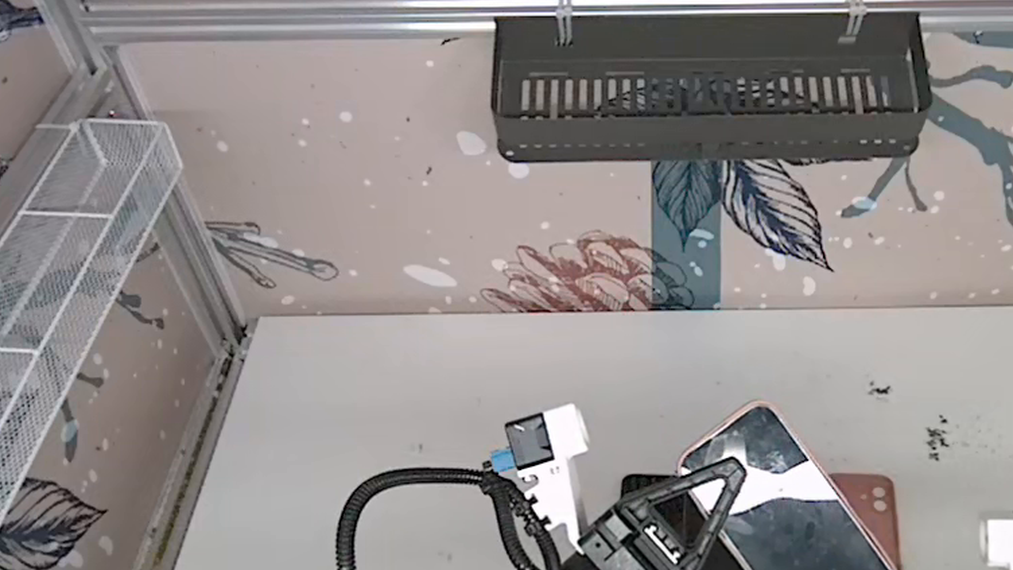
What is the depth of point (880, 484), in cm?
108.5
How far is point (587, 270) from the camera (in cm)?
124.7
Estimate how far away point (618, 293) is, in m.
1.270
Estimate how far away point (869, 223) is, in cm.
120.0
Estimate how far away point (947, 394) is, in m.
1.178
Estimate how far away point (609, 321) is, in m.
1.288
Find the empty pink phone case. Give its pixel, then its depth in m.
(869, 500), 1.071 m
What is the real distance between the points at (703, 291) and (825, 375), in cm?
19.4
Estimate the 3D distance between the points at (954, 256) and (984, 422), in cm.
22.9
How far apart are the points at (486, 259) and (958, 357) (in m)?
0.604
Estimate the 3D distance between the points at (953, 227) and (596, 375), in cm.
47.9
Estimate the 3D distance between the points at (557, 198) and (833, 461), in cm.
45.0
